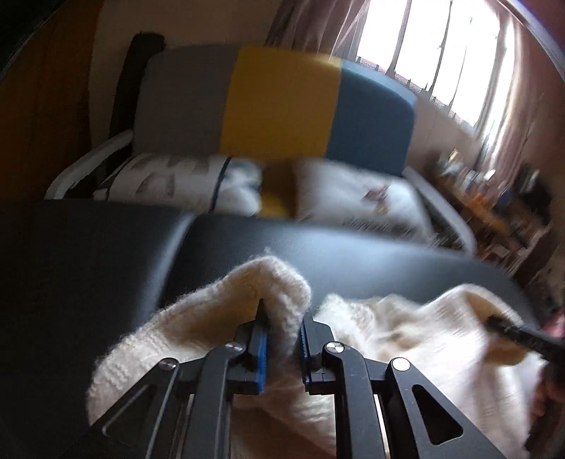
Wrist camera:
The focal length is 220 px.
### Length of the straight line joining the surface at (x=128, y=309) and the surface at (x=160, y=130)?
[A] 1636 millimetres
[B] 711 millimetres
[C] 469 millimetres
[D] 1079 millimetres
B

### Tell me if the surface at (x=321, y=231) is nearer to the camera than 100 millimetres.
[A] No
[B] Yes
A

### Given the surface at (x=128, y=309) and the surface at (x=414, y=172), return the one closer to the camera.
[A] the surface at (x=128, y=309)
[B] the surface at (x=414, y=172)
A

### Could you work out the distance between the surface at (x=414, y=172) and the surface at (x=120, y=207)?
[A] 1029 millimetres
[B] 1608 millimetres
A

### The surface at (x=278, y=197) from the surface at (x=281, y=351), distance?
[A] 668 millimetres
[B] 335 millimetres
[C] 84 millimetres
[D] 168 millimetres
A

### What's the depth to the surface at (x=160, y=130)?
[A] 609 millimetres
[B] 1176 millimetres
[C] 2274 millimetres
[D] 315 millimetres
A

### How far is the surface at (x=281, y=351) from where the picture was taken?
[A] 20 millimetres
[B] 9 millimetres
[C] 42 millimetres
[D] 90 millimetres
D

